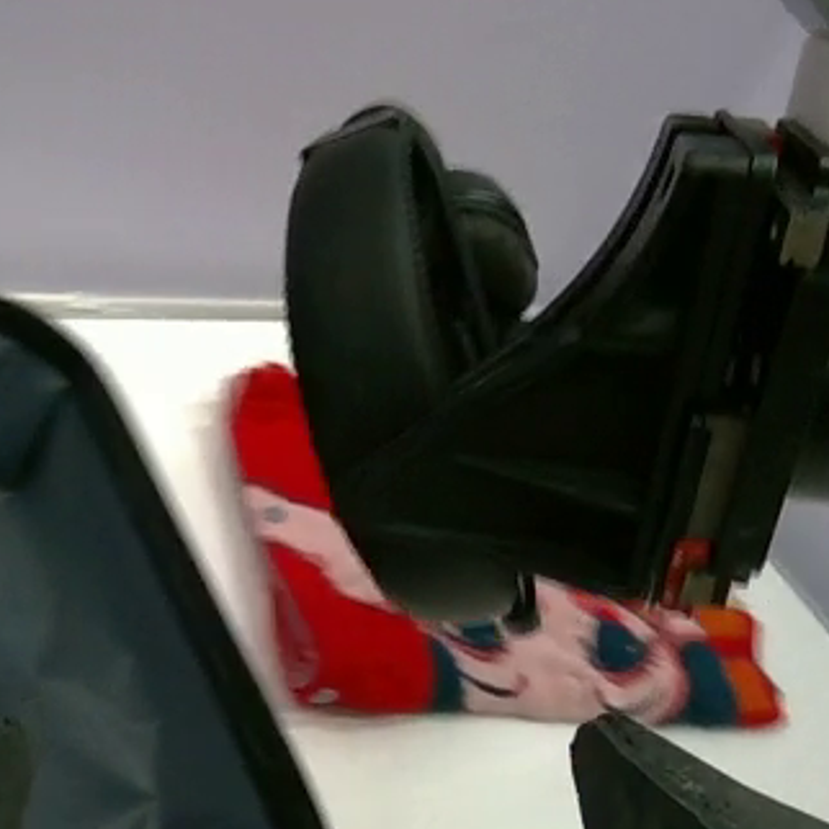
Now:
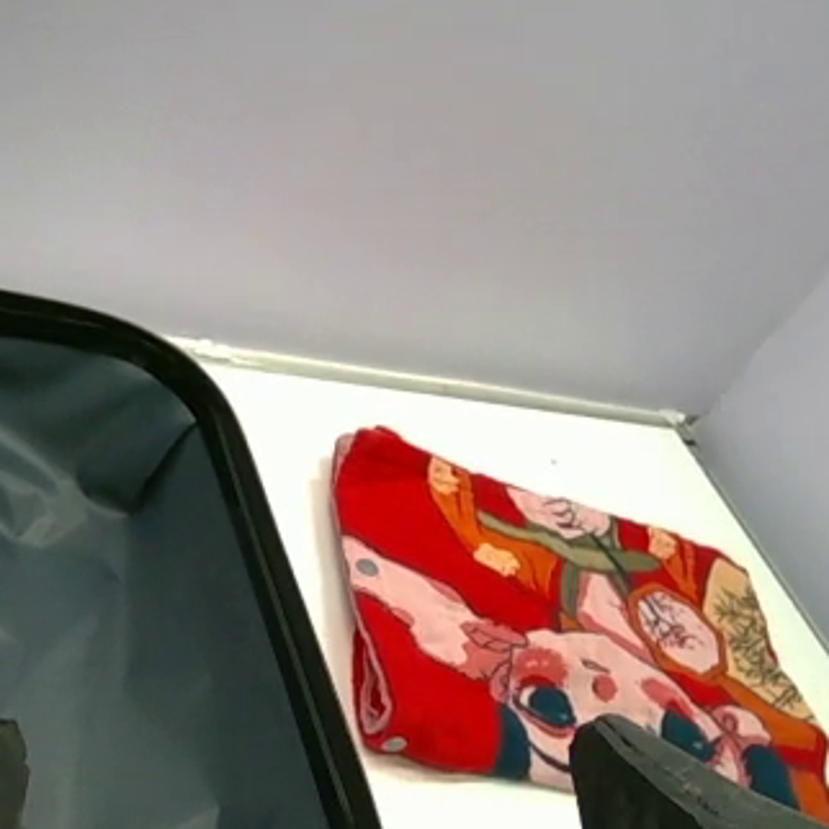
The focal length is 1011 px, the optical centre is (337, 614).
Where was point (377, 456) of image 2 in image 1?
[270, 395]
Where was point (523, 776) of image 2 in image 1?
[460, 707]
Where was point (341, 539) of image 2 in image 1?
[243, 488]
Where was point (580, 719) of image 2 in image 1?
[511, 641]
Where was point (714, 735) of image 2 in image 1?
[647, 636]
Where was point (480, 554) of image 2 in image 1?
hidden
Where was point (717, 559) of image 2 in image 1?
hidden
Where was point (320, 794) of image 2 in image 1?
[250, 769]
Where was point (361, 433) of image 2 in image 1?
[251, 372]
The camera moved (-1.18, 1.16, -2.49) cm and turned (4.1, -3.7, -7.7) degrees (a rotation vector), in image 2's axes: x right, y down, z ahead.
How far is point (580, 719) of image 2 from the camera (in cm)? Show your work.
In image 1: (511, 641)
Lens distortion: small
Without the rotation = (511, 641) rotated by (-4.1, 3.7, 7.7) degrees = (570, 742)
Disparity in y = 742 - 719 = 23 px
Pixels from centre = 742 - 614 = 128 px
Depth = (focal length · move down - pixels from centre · move ahead) / disparity = (1011 · 1.16 - 128 · (-2.49)) / 23 = (1172.76 - (-318.72)) / 23 = 1491.48 / 23 = 64.8 cm
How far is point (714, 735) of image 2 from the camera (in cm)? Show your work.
In image 1: (647, 636)
Lens distortion: small
Without the rotation = (647, 636) rotated by (-4.1, 3.7, 7.7) degrees = (711, 757)
Disparity in y = 757 - 735 = 22 px
Pixels from centre = 757 - 614 = 143 px
Depth = (focal length · move down - pixels from centre · move ahead) / disparity = (1011 · 1.16 - 143 · (-2.49)) / 22 = (1172.76 - (-356.07)) / 22 = 1528.83 / 22 = 69.5 cm
